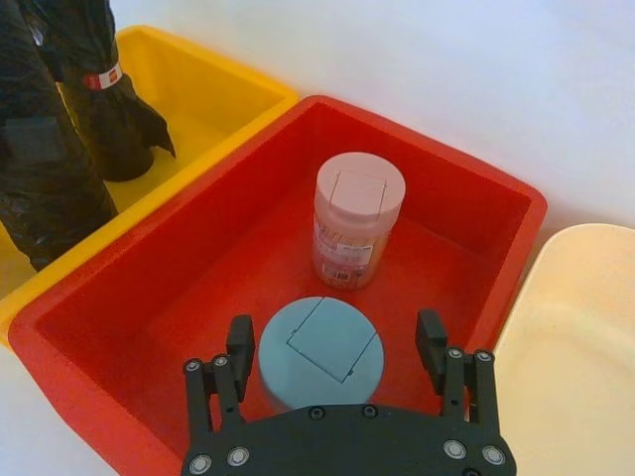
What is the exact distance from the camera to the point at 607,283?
0.240 metres

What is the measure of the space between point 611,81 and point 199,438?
240 millimetres

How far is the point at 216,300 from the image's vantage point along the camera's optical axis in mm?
253

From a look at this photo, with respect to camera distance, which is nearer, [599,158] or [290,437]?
[290,437]

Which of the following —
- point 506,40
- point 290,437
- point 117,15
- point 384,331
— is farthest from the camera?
point 117,15

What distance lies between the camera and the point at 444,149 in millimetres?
261

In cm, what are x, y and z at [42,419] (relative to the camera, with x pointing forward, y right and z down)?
(20.9, -15.0, 9.8)

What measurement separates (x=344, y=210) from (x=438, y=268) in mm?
109

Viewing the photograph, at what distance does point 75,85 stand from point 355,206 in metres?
0.194

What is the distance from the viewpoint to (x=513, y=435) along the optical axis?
220 millimetres

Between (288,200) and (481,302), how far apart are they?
164mm

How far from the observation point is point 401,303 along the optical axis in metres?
0.261

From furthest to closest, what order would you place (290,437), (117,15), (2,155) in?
1. (117,15)
2. (2,155)
3. (290,437)

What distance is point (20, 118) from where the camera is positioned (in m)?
0.178

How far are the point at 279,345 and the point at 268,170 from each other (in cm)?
14.6

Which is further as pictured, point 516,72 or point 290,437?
point 516,72

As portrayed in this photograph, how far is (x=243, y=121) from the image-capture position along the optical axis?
0.329 metres

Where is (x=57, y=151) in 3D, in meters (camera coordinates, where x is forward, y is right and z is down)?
(0.198, -0.134, -0.045)

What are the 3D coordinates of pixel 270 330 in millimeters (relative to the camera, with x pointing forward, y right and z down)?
(158, -20, 38)

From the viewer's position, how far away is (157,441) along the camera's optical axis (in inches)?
5.60

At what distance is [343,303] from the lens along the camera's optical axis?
169mm

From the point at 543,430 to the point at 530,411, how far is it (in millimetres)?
11

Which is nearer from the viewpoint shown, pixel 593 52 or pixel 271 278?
pixel 593 52
